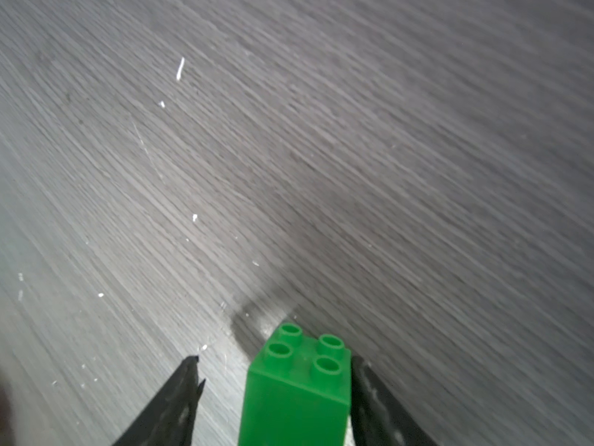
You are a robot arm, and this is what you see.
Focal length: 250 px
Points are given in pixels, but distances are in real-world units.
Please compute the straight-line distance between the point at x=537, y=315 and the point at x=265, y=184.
about 10.3 centimetres
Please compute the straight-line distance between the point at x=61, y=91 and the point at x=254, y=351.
about 17.3 centimetres
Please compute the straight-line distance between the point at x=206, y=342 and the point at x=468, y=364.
about 10.5 centimetres
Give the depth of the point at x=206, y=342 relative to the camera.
about 11.4 centimetres
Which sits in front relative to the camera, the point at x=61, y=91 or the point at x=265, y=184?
the point at x=265, y=184
